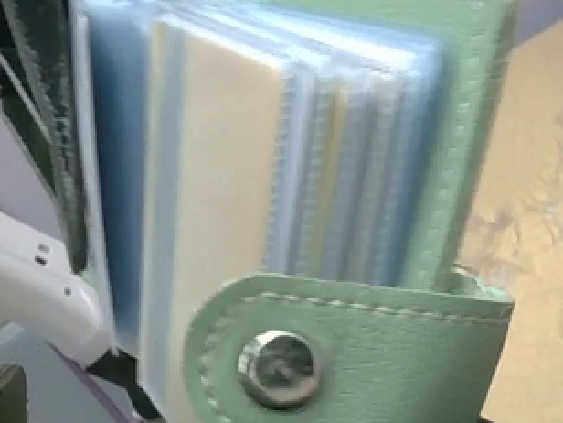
Which sits in front relative to the camera, point (370,303) or point (507,151)?
point (370,303)
Which sits in front relative to the camera, point (11,407) or point (320,400)?
point (320,400)
Which sits in front relative to the camera, point (306,389) or point (525,22)?
point (306,389)
What's the distance from my viewpoint to point (251,356), in inches? Number only.
3.4
